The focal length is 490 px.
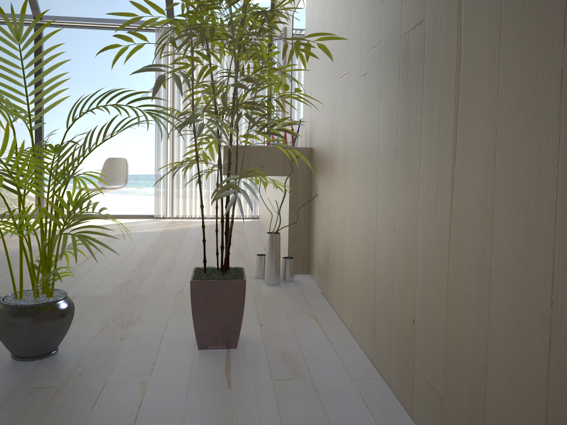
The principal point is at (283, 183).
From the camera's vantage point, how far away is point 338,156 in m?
2.28

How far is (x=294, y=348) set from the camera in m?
1.83

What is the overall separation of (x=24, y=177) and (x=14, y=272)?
5.12ft

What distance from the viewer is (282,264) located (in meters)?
2.81

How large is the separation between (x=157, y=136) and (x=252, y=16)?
3805 millimetres

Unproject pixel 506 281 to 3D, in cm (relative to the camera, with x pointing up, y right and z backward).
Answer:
(-19, 42, -92)

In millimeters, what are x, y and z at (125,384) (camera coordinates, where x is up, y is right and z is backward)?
(-626, -490, -1520)

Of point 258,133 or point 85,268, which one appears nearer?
point 258,133

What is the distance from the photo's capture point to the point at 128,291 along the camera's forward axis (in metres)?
2.54

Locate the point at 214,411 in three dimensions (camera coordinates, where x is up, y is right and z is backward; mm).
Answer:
(-640, -194, -1369)

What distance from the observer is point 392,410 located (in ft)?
4.58

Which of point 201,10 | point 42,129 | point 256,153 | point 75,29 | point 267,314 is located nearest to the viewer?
point 201,10

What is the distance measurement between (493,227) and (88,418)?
115cm

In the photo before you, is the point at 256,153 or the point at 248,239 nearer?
the point at 256,153

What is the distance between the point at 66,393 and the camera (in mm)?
1460

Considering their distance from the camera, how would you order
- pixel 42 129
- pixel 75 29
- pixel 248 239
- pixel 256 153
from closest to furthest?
pixel 256 153 < pixel 248 239 < pixel 42 129 < pixel 75 29

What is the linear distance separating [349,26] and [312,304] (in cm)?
131

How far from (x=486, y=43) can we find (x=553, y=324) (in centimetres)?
55

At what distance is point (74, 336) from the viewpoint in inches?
75.3

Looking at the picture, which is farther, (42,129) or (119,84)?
(119,84)

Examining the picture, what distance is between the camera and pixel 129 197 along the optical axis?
603 inches

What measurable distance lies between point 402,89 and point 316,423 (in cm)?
98

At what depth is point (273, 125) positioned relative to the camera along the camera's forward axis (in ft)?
5.99
